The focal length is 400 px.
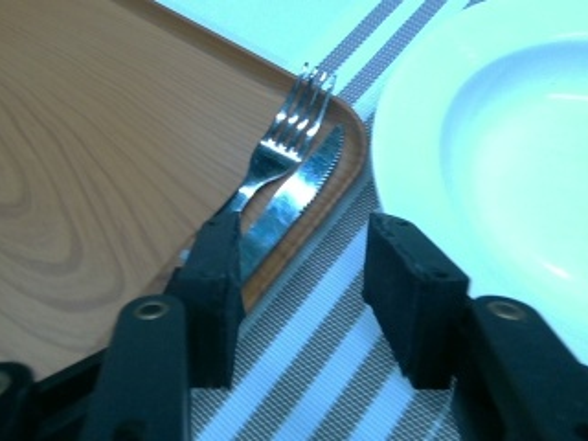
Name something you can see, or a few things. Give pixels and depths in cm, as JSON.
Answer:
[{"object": "serrated knife", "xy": [298, 197], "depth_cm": 19.0}, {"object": "fork", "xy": [285, 146], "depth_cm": 20.3}]

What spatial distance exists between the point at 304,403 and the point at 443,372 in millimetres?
91

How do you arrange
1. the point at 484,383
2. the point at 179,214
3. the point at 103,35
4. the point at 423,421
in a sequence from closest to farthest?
the point at 484,383 → the point at 423,421 → the point at 179,214 → the point at 103,35

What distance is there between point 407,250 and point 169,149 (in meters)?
0.159

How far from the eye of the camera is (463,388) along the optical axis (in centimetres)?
7.5

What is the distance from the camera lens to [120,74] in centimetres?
23.3

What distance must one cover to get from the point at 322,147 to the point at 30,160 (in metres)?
0.157

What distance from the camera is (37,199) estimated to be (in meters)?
0.196

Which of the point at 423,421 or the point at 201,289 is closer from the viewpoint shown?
the point at 201,289

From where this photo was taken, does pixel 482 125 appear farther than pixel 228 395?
Yes

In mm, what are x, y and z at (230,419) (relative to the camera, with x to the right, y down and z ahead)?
(-25, 78, 155)

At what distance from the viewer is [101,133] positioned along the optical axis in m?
0.214

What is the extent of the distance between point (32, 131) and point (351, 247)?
0.187 metres

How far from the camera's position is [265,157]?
0.201 meters

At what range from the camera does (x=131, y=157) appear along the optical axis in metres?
0.206

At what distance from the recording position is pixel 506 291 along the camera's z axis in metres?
0.149

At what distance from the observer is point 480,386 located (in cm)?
7.0

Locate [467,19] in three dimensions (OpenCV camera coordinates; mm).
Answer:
(85, -99, 201)
